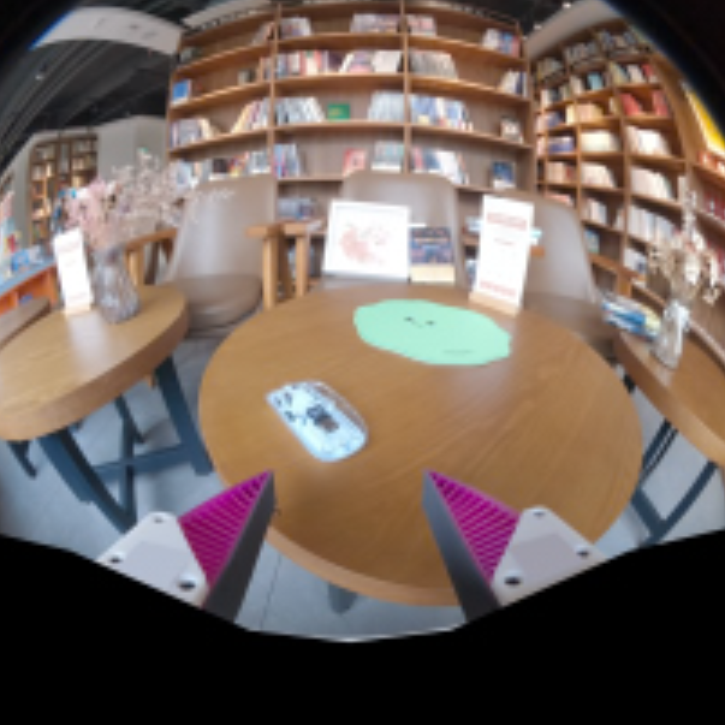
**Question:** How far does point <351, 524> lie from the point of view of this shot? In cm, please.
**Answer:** 20 centimetres

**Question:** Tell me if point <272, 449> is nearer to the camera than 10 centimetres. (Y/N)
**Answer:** N

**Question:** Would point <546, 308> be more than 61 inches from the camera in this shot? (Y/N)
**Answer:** N

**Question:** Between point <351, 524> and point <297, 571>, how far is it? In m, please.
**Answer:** 0.56 metres

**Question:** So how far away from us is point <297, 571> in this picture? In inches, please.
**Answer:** 24 inches

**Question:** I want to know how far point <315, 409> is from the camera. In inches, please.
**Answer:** 11 inches

